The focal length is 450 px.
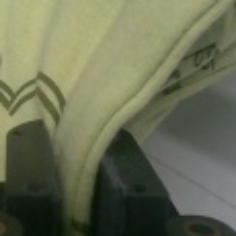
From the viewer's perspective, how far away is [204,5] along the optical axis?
8.6 cm

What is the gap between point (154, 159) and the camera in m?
0.190

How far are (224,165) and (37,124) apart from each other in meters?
0.106

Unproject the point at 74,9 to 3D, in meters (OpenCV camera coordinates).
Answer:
(-0.010, -0.025, 0.103)

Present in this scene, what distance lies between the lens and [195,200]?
0.181 metres

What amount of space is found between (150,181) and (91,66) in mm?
29

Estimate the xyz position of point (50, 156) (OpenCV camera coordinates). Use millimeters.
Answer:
(-13, 7, 85)

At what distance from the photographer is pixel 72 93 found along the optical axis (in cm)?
9.6

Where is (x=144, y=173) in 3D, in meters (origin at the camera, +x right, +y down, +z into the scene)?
(0.004, 0.010, 0.082)

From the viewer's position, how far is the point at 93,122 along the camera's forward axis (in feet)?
0.289

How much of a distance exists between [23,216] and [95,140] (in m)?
0.022

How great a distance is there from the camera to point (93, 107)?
0.089 m

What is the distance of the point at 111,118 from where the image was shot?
0.086 m

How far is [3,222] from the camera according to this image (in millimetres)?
67

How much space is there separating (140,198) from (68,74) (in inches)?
1.43

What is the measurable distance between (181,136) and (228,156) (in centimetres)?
2.0

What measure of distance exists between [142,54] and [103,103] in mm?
12

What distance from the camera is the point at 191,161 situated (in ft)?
0.615
